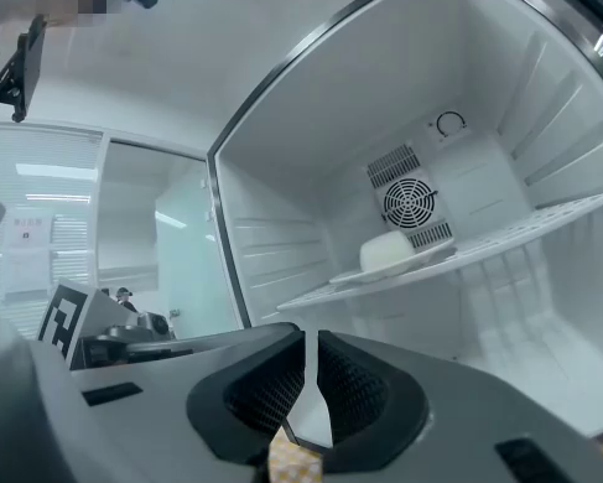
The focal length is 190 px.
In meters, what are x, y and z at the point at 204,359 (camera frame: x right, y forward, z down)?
(-0.041, 0.067, 0.050)

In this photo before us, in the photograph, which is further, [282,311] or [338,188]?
[338,188]

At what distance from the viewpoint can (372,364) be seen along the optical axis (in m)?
0.065

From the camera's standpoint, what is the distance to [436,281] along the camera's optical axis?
0.844 ft

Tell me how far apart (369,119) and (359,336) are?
390 millimetres

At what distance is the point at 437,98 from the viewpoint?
208 millimetres

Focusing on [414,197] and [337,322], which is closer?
[414,197]

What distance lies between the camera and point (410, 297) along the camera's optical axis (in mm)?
284

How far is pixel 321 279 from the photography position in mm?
326

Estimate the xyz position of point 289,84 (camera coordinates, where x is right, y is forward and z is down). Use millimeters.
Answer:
(-16, 176, -177)

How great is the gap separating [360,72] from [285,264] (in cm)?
27.4

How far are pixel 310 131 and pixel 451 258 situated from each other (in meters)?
0.245

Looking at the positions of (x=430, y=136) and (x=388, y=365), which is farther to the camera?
(x=430, y=136)

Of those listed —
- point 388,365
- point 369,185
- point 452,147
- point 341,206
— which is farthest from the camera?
point 341,206

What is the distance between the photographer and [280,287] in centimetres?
25.5

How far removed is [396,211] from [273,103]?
24.5cm

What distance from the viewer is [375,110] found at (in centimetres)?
23.4

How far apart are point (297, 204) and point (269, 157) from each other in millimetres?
103

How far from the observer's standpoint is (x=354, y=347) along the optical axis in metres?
0.082

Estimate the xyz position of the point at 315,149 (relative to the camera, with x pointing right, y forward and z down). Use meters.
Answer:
(0.022, 0.296, -0.156)

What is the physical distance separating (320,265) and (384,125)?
0.881 feet

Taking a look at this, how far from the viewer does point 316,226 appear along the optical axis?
14.62 inches

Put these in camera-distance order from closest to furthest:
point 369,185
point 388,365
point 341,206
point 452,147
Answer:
point 388,365
point 452,147
point 369,185
point 341,206
